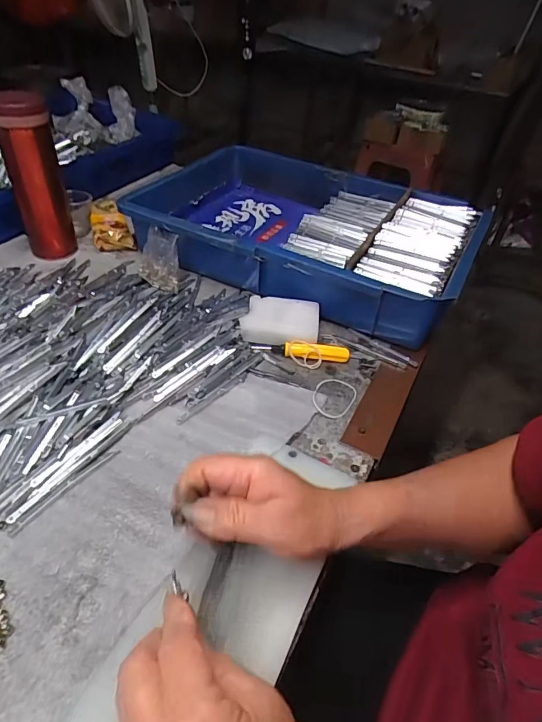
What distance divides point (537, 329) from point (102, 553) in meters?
1.536

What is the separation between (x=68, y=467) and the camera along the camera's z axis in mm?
353

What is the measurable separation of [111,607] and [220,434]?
0.497 feet

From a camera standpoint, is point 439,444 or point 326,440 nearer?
point 326,440

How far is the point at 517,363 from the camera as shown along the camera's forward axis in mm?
1360

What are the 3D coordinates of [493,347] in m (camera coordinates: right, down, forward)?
(0.691, -0.043, 1.376)

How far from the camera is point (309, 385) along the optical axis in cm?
44.4

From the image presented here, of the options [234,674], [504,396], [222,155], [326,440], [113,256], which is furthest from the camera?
[504,396]

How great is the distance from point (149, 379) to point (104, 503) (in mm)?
124

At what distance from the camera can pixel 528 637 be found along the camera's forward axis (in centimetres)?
21.6

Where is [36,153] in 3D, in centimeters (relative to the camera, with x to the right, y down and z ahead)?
(-26.4, -23.4, 49.8)

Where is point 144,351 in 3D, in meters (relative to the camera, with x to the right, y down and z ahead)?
(-0.123, -0.009, 0.432)

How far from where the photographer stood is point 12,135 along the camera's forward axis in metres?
0.471

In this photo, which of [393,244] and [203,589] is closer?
[203,589]

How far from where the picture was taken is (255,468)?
27.1 centimetres

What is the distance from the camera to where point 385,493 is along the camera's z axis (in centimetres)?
30.0

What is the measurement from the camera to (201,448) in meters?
0.380

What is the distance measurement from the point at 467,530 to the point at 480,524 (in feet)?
0.035

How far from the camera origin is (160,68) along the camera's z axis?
77.31 inches

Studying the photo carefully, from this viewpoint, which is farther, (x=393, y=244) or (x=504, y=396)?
(x=504, y=396)

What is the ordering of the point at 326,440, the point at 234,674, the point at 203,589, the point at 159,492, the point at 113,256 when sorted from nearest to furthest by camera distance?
the point at 234,674 < the point at 203,589 < the point at 159,492 < the point at 326,440 < the point at 113,256

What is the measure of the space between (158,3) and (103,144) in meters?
1.282

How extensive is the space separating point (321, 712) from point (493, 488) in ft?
0.774
